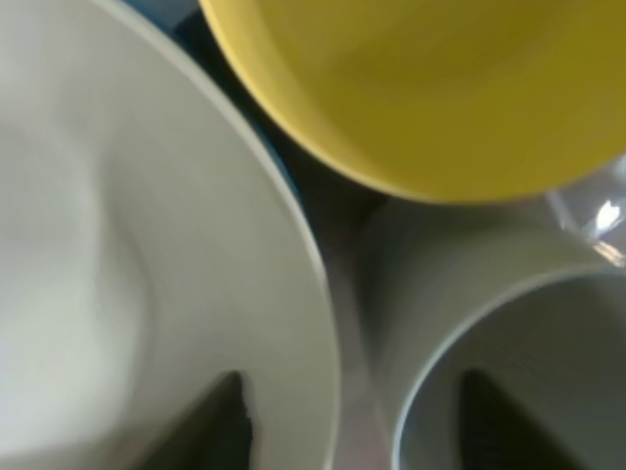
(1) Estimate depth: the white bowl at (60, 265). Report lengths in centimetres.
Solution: 15.2 centimetres
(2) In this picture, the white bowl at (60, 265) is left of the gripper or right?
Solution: Left
